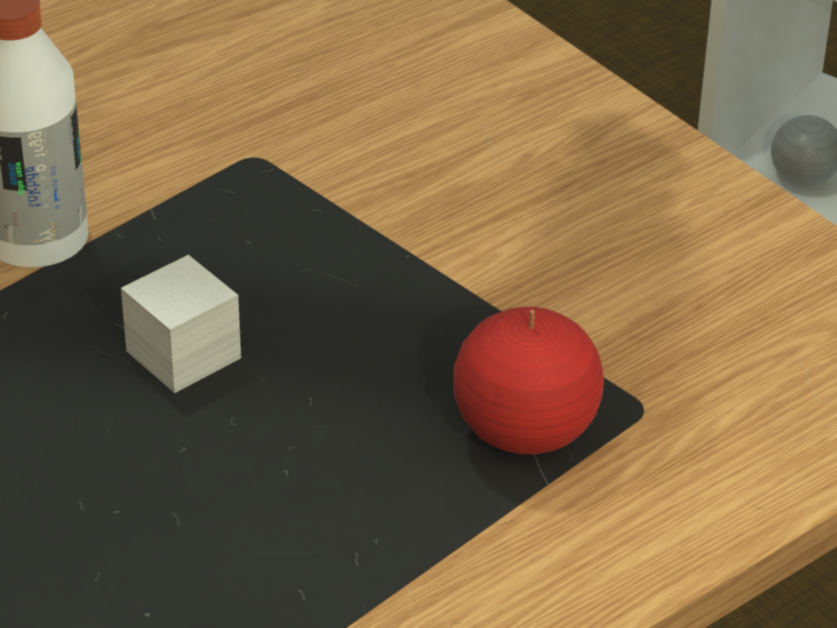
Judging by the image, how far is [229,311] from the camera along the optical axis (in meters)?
1.21

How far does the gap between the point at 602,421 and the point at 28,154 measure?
33.0cm

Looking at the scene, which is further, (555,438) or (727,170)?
(727,170)

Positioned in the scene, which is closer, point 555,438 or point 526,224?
point 555,438

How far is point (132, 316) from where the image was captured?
3.994 feet

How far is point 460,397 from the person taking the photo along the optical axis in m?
1.16

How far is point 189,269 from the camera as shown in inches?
48.26

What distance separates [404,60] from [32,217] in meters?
0.29

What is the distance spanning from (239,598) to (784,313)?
1.144 ft

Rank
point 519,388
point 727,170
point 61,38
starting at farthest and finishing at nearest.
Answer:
point 61,38
point 727,170
point 519,388

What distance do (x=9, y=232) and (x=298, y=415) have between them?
0.656 ft

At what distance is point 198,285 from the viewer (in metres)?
1.22

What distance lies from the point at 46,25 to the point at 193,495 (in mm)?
431

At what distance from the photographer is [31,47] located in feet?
4.01

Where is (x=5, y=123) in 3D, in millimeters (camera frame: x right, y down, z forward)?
(-213, -99, 1232)

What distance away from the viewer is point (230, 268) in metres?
1.29

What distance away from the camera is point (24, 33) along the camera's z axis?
121.5cm

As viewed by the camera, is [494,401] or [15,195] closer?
[494,401]

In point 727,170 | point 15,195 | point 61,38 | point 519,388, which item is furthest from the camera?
point 61,38

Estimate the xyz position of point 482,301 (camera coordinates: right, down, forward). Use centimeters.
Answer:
(3.4, -0.7, 127.6)

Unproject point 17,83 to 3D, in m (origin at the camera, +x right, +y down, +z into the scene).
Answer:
(-0.206, -0.118, 1.223)

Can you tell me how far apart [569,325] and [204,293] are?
18.9 centimetres

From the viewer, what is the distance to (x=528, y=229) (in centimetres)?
132.5
